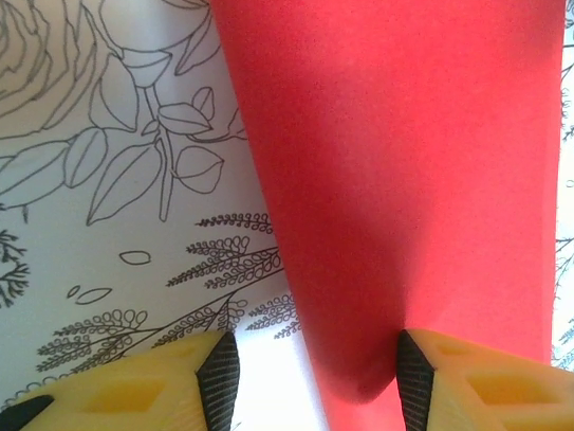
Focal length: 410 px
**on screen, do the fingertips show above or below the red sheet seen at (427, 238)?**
below

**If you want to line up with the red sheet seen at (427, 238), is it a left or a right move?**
right

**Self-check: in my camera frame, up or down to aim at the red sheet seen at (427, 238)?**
up

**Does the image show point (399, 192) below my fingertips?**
no

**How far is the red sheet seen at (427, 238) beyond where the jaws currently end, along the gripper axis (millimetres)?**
about 12 millimeters

